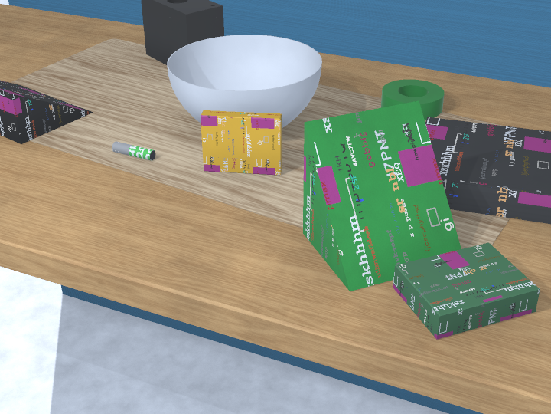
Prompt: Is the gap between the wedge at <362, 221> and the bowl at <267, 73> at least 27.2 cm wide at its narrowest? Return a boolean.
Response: False

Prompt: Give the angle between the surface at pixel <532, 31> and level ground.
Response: 90°.

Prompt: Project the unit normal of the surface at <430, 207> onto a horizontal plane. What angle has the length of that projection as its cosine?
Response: 40°.

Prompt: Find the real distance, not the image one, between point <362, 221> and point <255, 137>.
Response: 16.3 cm.

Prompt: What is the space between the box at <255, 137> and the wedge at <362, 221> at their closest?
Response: 9.7 cm.

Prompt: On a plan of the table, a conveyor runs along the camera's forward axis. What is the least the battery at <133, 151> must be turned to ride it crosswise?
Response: 26°.

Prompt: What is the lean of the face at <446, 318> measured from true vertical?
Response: 1°.

